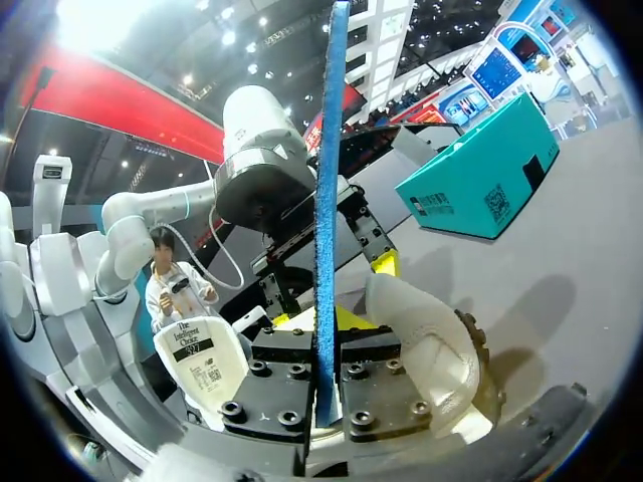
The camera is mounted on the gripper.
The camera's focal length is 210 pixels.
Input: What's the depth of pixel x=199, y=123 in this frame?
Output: 4316 mm, roughly.
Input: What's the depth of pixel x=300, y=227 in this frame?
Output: 204 mm, roughly.
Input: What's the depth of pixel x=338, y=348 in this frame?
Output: 82 mm, roughly.
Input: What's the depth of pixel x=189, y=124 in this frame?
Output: 4115 mm, roughly.
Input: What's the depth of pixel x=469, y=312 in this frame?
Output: 174 mm, roughly.
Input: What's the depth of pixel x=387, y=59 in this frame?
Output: 5388 mm, roughly.
